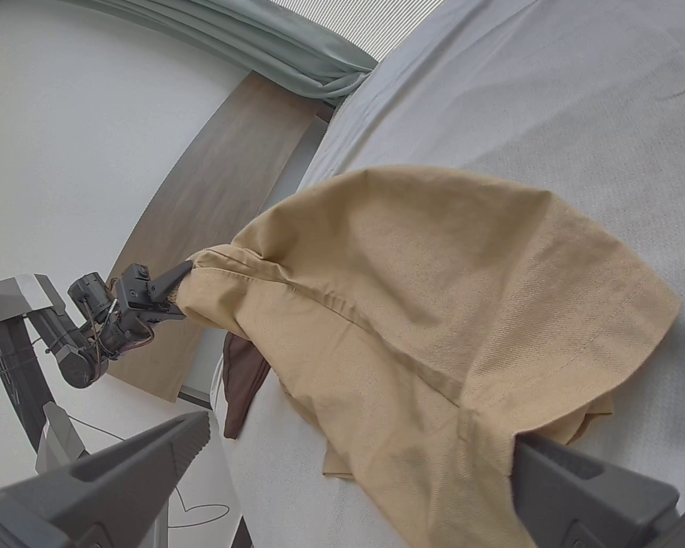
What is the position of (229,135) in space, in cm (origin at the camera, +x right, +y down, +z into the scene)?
(-47.4, -58.5, 103.6)

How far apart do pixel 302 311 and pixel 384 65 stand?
1056mm

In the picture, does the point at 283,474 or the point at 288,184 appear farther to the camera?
the point at 288,184

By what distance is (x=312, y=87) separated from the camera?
43.61 inches

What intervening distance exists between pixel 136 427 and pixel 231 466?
0.611 meters

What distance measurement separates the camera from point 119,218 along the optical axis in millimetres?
823

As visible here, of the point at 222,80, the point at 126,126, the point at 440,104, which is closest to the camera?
the point at 440,104

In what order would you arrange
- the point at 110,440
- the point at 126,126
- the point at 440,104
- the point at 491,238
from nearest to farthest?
the point at 491,238
the point at 440,104
the point at 110,440
the point at 126,126

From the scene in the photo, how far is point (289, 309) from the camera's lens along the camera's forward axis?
0.870 ft

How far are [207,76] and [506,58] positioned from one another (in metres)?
1.375

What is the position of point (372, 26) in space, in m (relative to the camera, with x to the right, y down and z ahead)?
(0.135, -1.049, 0.920)

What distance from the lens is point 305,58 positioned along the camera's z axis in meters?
1.024

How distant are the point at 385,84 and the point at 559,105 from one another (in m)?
0.669

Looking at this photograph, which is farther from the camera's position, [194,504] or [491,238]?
[194,504]

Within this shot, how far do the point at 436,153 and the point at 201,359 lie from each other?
0.953m

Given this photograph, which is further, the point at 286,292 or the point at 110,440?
the point at 110,440

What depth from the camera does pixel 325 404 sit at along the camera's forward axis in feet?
0.626

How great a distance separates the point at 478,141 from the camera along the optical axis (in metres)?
0.240

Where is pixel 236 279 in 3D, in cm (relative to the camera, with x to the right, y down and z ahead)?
(-12.0, 0.6, 29.8)

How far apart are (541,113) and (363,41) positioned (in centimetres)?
121.7

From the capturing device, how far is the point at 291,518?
218 millimetres

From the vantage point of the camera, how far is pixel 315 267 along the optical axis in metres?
0.255

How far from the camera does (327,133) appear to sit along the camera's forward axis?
3.698 feet
